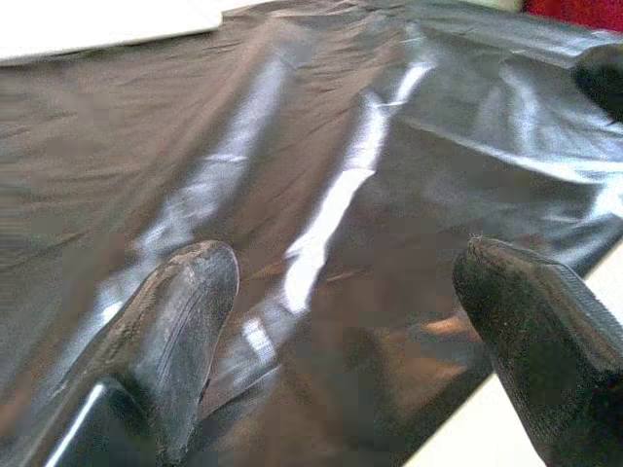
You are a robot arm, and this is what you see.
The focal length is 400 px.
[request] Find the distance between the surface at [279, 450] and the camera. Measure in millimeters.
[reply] Close to 137 mm.
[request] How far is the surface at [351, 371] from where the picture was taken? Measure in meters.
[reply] Approximately 0.159 m.
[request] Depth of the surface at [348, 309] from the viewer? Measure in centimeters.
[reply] The depth is 17.2 cm.
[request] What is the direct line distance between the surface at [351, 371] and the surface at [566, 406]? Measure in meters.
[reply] Roughly 0.103 m in a straight line.
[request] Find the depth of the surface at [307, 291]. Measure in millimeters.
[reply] That's 176 mm.
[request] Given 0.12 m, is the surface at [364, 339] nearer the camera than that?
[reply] No.
